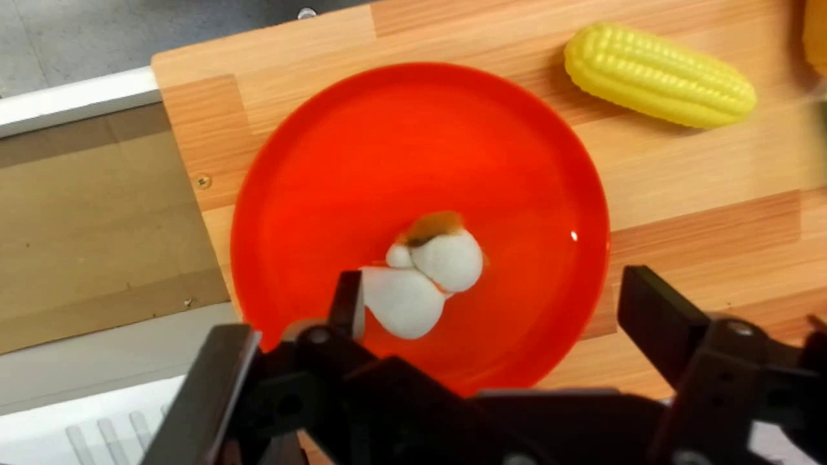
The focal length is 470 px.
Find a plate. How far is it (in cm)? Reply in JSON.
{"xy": [420, 149], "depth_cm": 25.2}
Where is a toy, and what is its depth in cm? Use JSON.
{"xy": [408, 300], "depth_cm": 23.8}
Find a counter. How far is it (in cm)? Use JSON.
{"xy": [704, 174], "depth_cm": 26.4}
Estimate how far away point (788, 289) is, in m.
0.285
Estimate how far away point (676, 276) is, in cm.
27.8
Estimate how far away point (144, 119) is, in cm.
31.4
